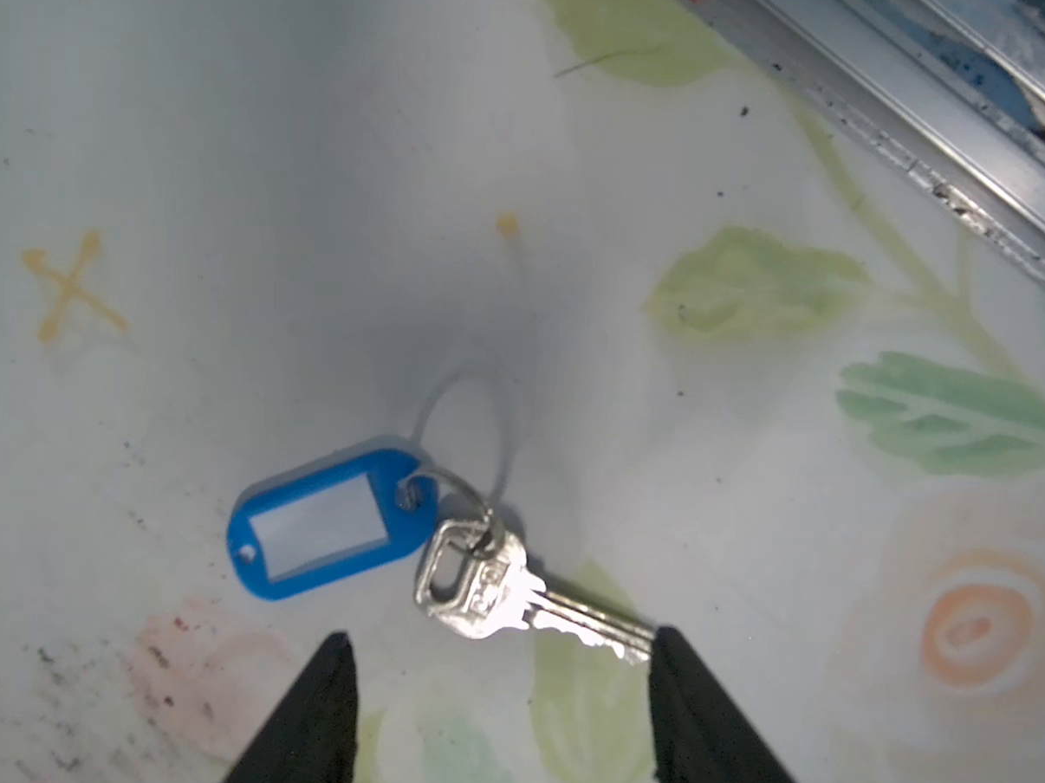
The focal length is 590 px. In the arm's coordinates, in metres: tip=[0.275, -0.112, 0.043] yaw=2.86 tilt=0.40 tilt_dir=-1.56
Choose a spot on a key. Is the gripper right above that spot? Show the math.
Key: at (513, 603)
Spot straight below the gripper: (506, 565)
Error right in the picture ≈ 0.002 m
Error up in the picture ≈ -0.008 m
Picture right, in the arm's axes = (cos(yaw), sin(yaw)) = (cos(2.86), sin(2.86)) = (-0.961, 0.278)
Picture up, in the arm's axes = (-sin(yaw), cos(yaw)) = (-0.278, -0.961)
Move = error right · picture right + error up · picture up = 0.002 · (-0.961, 0.278) + (-0.008) · (-0.278, -0.961) = (0.000, 0.008) m
New position = tip + move = (0.275, -0.112) + (0.000, 0.008) = (0.275, -0.104) m
Length of the move = √(0.000² + 0.008²) = 0.008 m
Lined up (within 0.02 m)? 0.008 < 0.02, so yes
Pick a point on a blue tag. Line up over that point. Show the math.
Blue tag: at (327, 525)
Spot straight below the gripper: (506, 565)
Error right in the picture ≈ -0.039 m
Error up in the picture ≈ 0.008 m
Picture right, in the arm's axes = (cos(yaw), sin(yaw)) = (cos(2.86), sin(2.86)) = (-0.961, 0.278)
Picture up, in the arm's axes = (-sin(yaw), cos(yaw)) = (-0.278, -0.961)
Move = error right · picture right + error up · picture up = -0.039 · (-0.961, 0.278) + 0.008 · (-0.278, -0.961) = (0.035, -0.019) m
New position = tip + move = (0.275, -0.112) + (0.035, -0.019) = (0.310, -0.131) m
Length of the move = √(0.035² + (-0.019)²) = 0.040 m
Lined up before moving (within 0.02 m)? 0.040 ≥ 0.02, so no
